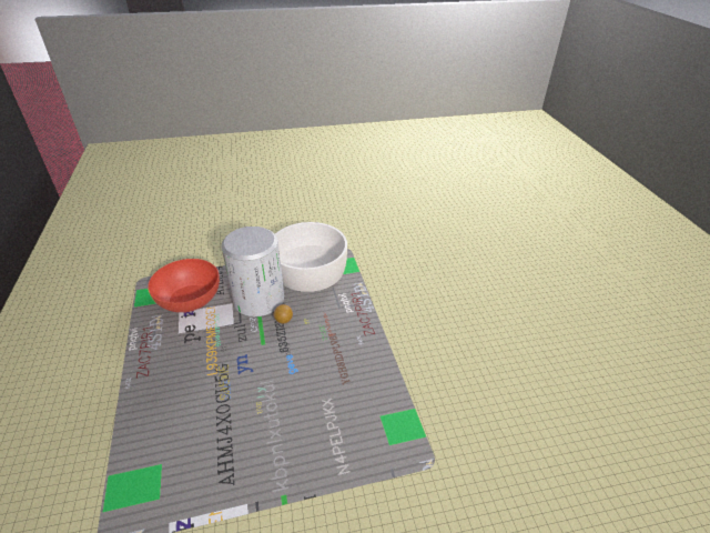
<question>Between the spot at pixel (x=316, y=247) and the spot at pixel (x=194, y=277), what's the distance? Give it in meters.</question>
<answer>0.20 m</answer>
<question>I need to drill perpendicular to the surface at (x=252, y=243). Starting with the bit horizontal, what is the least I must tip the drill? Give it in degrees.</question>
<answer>90°</answer>
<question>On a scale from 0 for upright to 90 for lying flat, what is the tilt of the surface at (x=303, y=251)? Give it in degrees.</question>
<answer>88°</answer>
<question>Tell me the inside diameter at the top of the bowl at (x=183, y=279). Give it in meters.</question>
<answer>0.09 m</answer>
